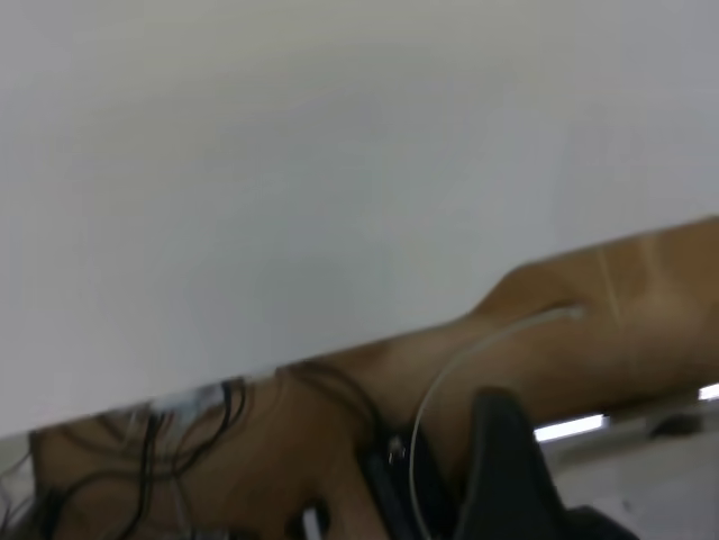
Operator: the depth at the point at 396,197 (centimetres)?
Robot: Close to 46.0 cm.
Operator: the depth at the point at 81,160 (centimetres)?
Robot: Close to 46.7 cm.
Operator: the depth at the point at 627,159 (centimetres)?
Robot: Close to 46.0 cm.
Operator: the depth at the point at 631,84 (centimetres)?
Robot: Close to 46.5 cm.
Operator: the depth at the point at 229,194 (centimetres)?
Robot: Close to 46.3 cm.
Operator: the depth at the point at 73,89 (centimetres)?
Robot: Close to 47.3 cm.
